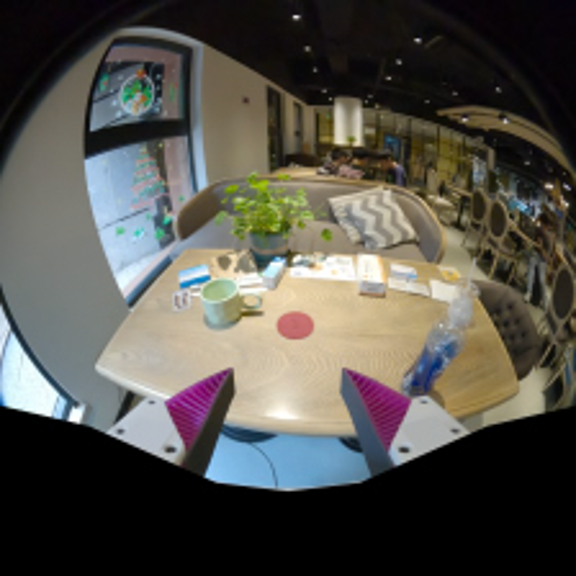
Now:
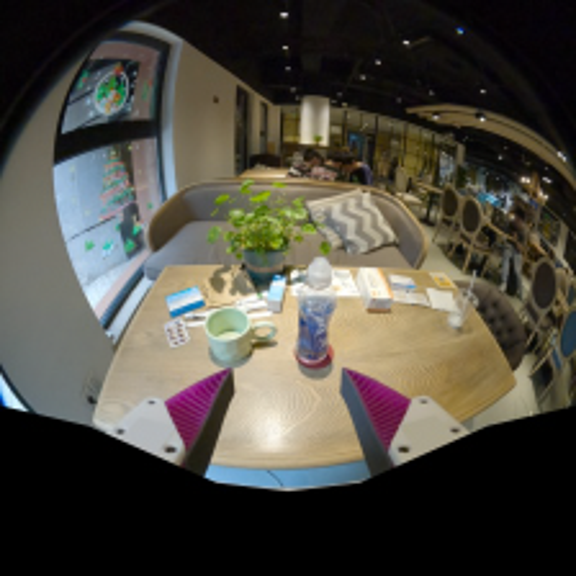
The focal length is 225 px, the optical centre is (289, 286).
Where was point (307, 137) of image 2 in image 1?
[340, 138]
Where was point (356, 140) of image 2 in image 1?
[392, 142]
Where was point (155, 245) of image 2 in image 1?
[183, 234]
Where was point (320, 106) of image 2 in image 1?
[352, 107]
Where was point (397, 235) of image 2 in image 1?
[417, 233]
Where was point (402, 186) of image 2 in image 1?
[433, 188]
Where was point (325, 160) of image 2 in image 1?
[351, 159]
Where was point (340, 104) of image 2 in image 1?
[372, 105]
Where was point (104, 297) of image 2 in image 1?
[132, 280]
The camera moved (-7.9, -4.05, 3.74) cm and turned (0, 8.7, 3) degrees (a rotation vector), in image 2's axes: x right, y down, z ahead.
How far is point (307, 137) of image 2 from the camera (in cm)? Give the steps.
Match in image 1: (340, 138)
Lens distortion: too large to triangulate
Estimated depth ≈ 437.9 cm
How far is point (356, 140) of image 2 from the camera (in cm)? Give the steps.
Match in image 1: (392, 142)
Lens distortion: too large to triangulate
Estimated depth ≈ 498.1 cm
